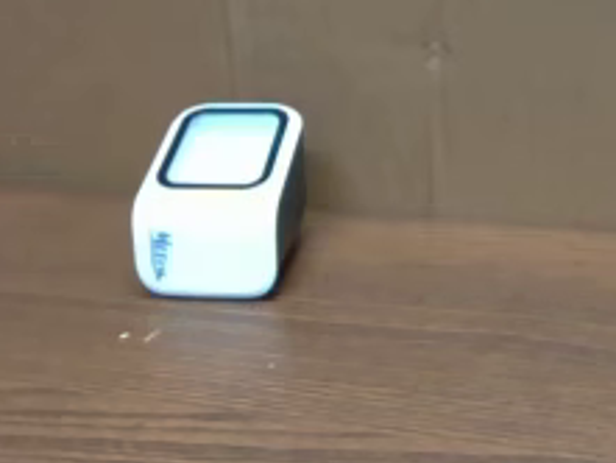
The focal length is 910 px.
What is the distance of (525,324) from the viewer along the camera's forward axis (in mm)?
501

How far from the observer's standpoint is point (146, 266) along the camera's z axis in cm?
56.2

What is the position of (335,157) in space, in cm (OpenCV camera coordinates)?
(2.3, -5.3, 66.6)

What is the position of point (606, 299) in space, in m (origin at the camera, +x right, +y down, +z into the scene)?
(0.178, 0.041, 0.520)

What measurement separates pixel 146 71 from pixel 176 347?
26.7cm

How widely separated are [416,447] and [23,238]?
381 millimetres

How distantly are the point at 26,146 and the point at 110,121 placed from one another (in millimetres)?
89

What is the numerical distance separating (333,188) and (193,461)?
302mm

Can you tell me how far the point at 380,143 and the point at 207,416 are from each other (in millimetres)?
271

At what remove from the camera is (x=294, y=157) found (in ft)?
1.895

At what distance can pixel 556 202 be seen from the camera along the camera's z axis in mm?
613

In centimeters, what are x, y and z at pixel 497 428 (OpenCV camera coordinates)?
(9.0, 9.3, 41.6)

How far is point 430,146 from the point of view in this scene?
634 mm

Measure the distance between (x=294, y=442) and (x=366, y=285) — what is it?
0.521ft

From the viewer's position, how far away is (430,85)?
61.6 centimetres

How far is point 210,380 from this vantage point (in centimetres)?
47.9

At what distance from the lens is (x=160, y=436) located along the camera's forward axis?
436 millimetres

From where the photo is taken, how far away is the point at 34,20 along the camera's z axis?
2.369 ft
